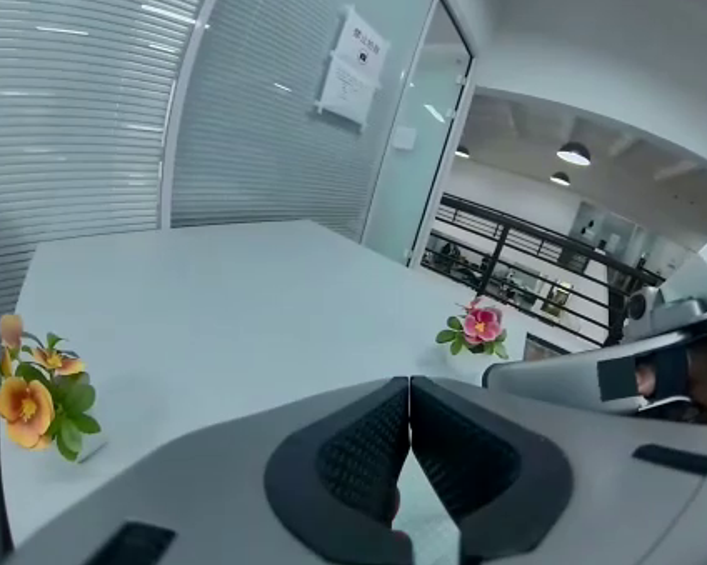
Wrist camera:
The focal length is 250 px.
How far is point x=195, y=370 from where the picture was taken?
(A) 10.3 cm (B) 15.4 cm (C) 22.9 cm (D) 34.1 cm
D

Range to point x=447, y=154?
(A) 358.8 cm (B) 200.9 cm (C) 641.1 cm
B

Along the viewing direction, how far away is point x=362, y=187?
(A) 138.7 cm (B) 303.9 cm
A

